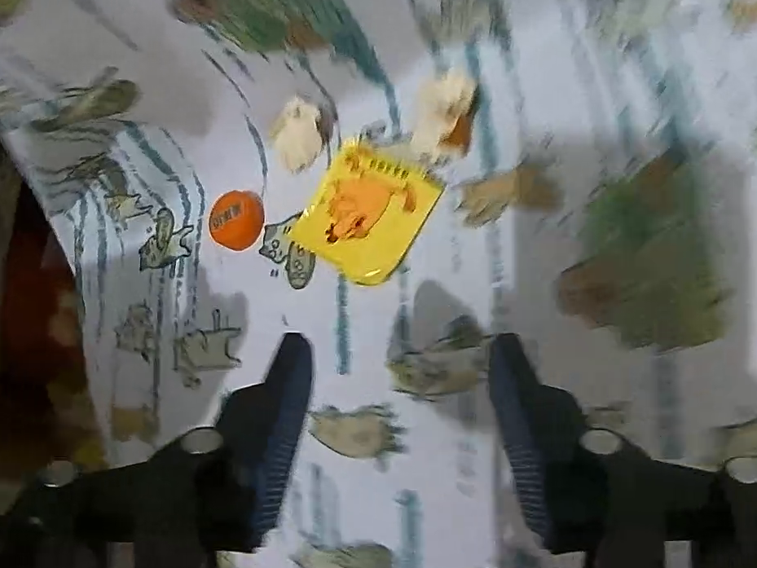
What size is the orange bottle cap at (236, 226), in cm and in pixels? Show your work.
Physical size ≈ 3.1 cm
Endpoints: (236, 191), (236, 250)
Size in the image = 250 − 191 = 59 px
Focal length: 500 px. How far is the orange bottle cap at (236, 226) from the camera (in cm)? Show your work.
Distance from the camera = focal length × physical size ÷ size in the image = 500 × 3.1 ÷ 59 = 26.3 cm
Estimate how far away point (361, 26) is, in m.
0.20
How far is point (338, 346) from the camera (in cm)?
21.6
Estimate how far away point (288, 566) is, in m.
0.19
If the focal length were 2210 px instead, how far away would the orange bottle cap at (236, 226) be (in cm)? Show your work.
Distance from the camera = focal length × physical size ÷ size in the image = 2210 × 3.1 ÷ 59 = 116.1 cm
